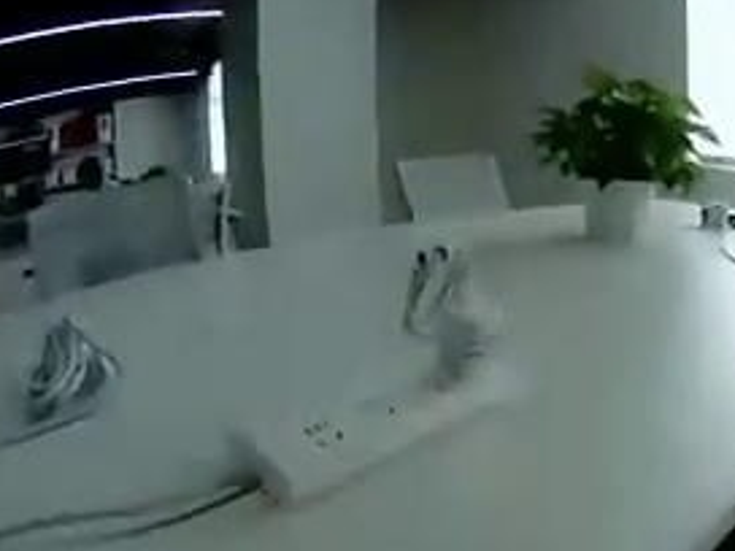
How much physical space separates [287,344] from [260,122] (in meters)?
2.50

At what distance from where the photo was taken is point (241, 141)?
3.15 meters

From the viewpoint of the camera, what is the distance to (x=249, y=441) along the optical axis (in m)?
0.36

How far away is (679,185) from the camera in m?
1.01

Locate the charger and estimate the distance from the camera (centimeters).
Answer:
(447, 322), 40.8 centimeters

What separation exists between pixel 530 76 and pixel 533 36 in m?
0.24

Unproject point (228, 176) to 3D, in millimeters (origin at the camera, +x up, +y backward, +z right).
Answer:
(610, -3390, -856)

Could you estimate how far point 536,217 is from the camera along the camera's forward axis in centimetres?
147.6

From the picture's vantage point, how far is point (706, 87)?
7.218 ft

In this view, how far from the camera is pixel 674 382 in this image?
1.396 feet

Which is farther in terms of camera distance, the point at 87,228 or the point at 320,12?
the point at 320,12

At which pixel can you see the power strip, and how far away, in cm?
[371, 436], 36.8 cm

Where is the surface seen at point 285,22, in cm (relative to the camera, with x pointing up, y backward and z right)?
(134.8, -282.8, -48.3)

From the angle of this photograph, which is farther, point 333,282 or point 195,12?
point 195,12

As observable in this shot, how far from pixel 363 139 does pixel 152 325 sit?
2.58m

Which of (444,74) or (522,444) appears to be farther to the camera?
(444,74)

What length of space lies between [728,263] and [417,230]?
28.19 inches

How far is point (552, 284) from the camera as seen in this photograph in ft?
2.53

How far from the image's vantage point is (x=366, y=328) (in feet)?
2.14
